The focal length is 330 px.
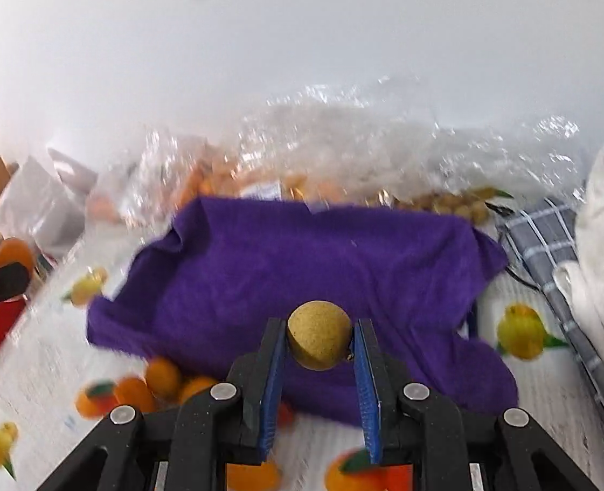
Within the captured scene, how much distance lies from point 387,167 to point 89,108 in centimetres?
54.2

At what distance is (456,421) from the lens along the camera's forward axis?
0.06 meters

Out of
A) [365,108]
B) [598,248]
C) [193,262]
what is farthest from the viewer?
[193,262]

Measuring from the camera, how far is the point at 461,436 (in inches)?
2.22

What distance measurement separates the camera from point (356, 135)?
366 mm

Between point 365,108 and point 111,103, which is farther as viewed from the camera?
point 111,103

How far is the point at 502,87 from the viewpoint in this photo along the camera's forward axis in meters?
0.32

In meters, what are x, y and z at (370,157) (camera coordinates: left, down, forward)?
(-0.076, -0.098, 0.357)

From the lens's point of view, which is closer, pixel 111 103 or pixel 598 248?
pixel 598 248

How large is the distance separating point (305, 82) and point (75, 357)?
16.75 inches

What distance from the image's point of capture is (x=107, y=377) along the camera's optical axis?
0.27 meters

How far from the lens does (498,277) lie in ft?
0.96

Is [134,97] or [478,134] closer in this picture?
[478,134]

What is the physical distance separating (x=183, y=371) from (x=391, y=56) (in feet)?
1.30

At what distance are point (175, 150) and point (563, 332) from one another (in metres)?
0.50

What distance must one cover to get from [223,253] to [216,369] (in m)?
0.17

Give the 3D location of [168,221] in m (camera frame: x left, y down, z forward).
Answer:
(0.168, -0.030, 0.392)

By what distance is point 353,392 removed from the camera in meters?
0.20

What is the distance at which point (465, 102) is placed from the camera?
348 millimetres

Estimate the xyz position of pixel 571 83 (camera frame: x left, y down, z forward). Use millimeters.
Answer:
(-337, -207, 278)

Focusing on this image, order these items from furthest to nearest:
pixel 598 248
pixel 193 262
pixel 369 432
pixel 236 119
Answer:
pixel 236 119, pixel 193 262, pixel 598 248, pixel 369 432

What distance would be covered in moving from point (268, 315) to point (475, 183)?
0.785 feet

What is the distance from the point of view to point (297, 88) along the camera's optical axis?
0.39 metres
